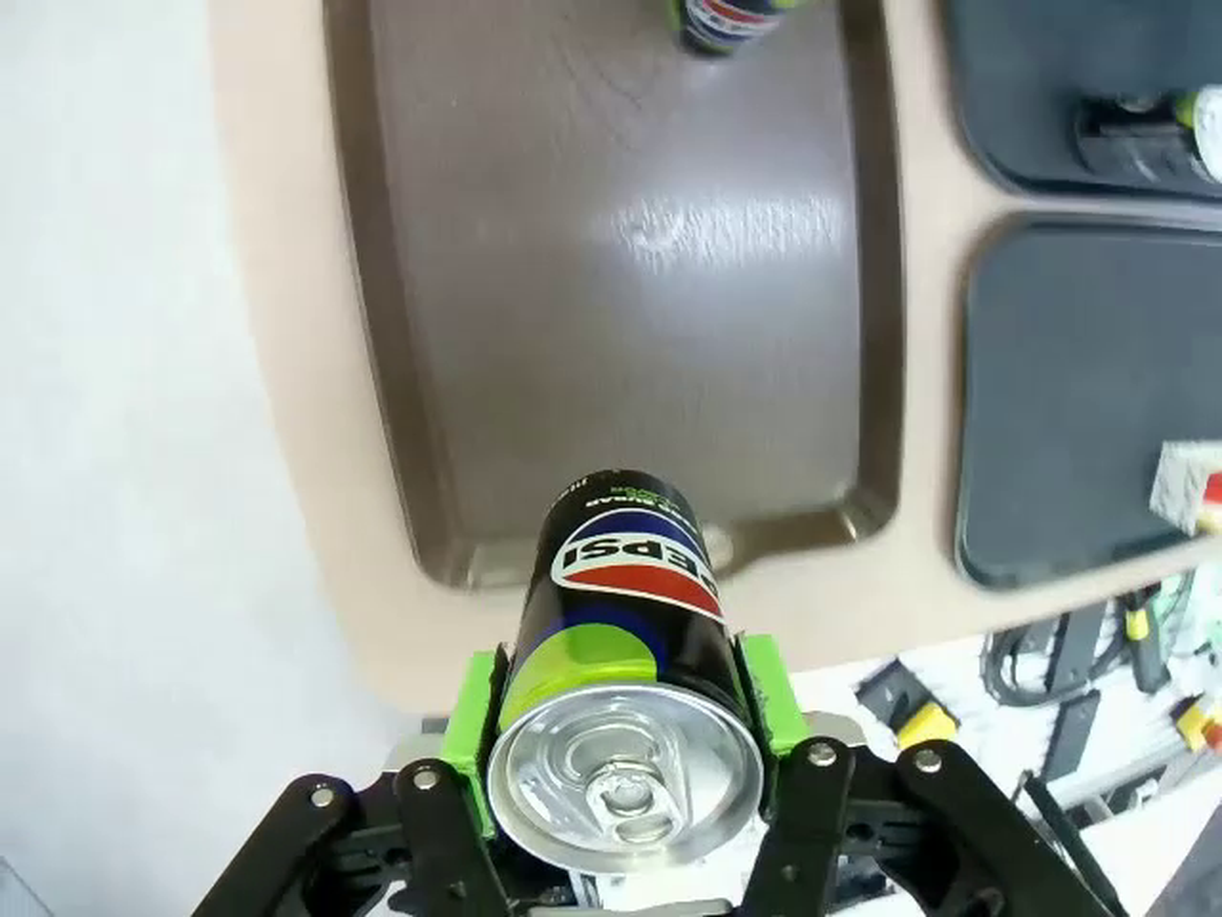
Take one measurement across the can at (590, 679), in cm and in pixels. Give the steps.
Real size ≈ 4.5 cm
Edge pixels: (501, 701), (731, 646)
Apparent size = √((731 − 501)² + (701 − 646)²) = 236 px
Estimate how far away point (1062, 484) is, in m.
0.43
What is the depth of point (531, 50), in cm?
29.8
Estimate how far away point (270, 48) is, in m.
0.28
